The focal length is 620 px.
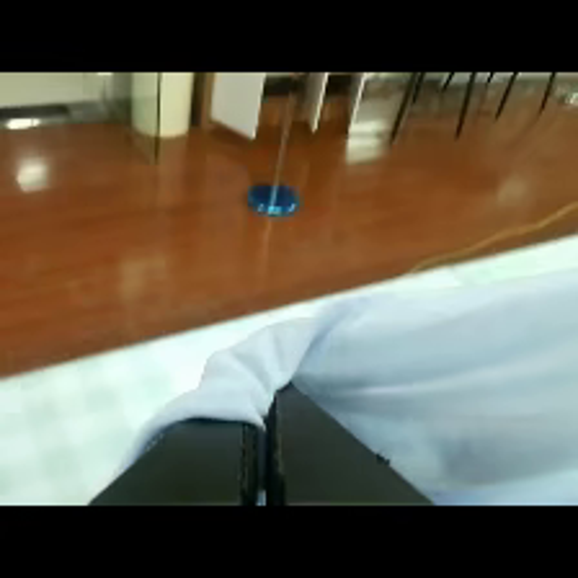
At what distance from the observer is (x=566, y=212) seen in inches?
54.32

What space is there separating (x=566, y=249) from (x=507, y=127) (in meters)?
0.558

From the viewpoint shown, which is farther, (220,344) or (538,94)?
(538,94)

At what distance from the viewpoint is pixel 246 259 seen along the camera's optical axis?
1.093 m

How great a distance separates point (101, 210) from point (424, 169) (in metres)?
0.746

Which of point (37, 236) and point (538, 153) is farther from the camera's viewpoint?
point (538, 153)

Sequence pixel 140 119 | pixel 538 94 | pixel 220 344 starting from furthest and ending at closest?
1. pixel 538 94
2. pixel 140 119
3. pixel 220 344

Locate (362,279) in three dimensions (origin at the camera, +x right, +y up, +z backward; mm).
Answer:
(164, 34, -1096)

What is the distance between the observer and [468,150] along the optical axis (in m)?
1.547

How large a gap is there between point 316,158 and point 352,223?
24.9cm

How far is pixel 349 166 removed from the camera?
139.9 cm

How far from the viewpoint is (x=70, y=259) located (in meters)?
1.023

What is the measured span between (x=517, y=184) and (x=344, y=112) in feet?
1.547

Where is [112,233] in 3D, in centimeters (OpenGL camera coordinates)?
(-27.6, 11.5, -109.0)

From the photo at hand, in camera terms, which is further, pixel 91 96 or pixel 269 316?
pixel 91 96

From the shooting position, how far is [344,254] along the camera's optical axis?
3.757 ft

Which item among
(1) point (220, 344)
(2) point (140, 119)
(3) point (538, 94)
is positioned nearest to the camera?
(1) point (220, 344)

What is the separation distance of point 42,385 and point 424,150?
3.530 ft

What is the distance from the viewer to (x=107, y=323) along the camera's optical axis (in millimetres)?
926

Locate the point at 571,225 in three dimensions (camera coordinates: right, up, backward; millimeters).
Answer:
(653, 159, -1340)

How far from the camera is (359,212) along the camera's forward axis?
4.133ft

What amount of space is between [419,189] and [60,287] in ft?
2.618

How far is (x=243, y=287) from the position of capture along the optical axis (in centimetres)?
103.4
